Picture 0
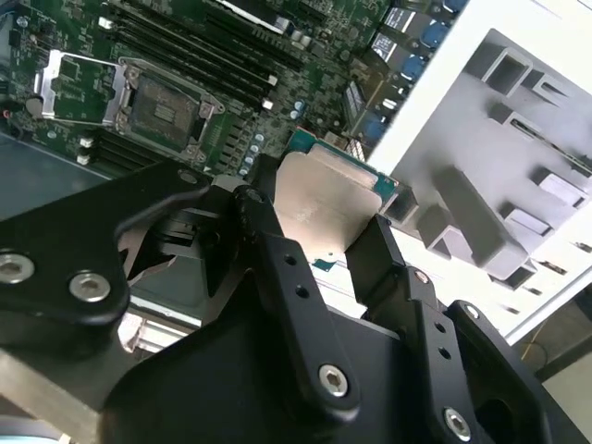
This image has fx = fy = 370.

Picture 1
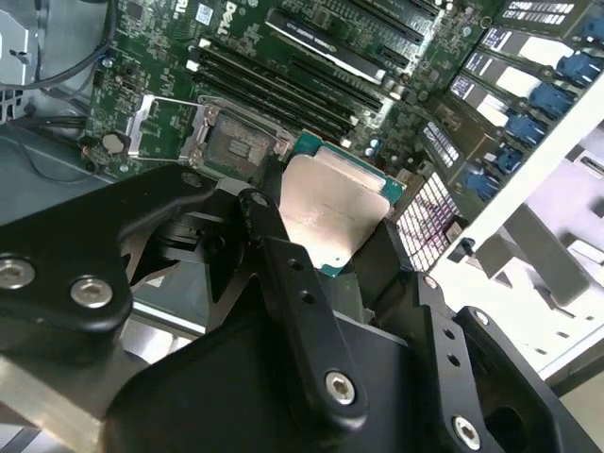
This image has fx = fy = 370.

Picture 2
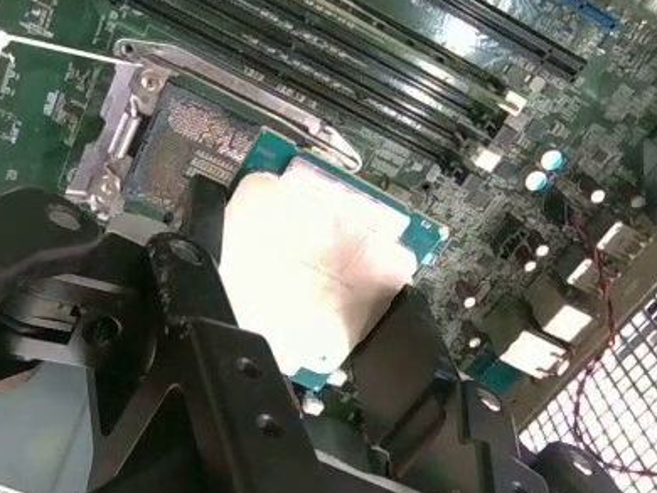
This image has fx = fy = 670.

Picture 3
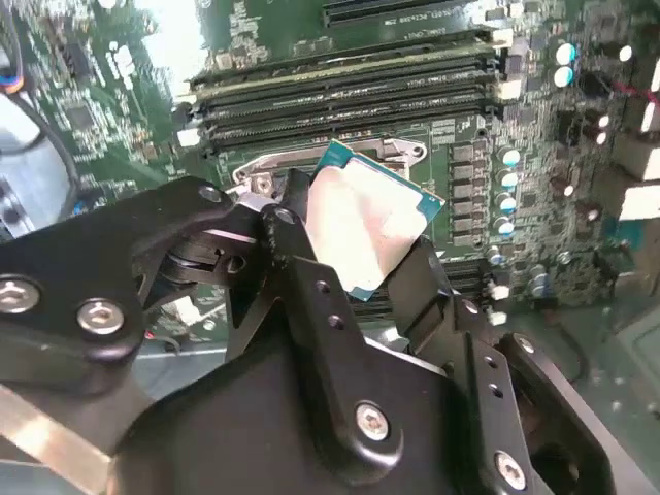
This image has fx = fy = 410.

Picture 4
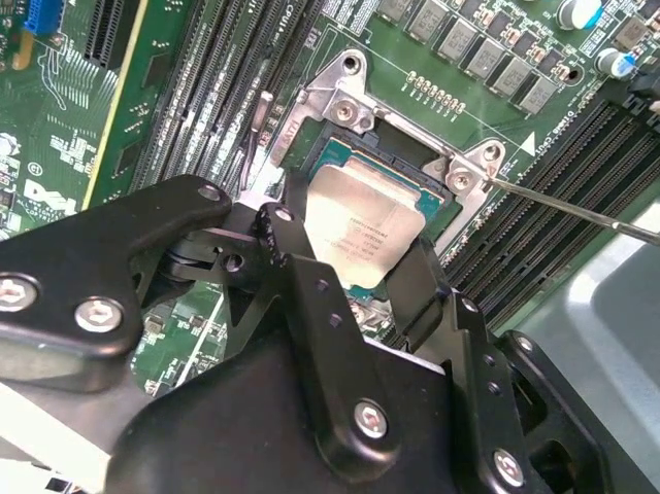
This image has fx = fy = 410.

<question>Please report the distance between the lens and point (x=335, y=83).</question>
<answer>Roughly 12.8 centimetres</answer>
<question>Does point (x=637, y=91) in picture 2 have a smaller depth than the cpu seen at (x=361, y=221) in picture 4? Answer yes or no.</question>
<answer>No</answer>
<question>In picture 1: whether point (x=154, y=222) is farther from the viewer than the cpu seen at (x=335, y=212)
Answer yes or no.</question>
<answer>No</answer>
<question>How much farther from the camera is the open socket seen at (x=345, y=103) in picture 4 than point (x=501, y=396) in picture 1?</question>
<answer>3.3 centimetres</answer>
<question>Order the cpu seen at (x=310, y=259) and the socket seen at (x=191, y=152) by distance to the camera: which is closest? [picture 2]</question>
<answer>The cpu</answer>
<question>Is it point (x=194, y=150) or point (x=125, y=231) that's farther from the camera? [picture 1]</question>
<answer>Point (x=194, y=150)</answer>
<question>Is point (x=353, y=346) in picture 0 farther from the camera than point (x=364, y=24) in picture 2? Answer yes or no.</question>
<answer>No</answer>
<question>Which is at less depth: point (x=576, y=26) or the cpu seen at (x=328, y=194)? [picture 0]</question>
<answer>The cpu seen at (x=328, y=194)</answer>
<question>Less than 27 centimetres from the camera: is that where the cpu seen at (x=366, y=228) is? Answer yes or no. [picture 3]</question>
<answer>Yes</answer>
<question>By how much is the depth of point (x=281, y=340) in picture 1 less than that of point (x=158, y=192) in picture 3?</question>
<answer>2.5 centimetres</answer>
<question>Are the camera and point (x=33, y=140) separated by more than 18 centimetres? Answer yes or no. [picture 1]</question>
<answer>Yes</answer>
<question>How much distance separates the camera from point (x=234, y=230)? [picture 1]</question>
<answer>Roughly 10.8 centimetres</answer>
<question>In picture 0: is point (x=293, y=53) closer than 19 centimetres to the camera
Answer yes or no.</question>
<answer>No</answer>
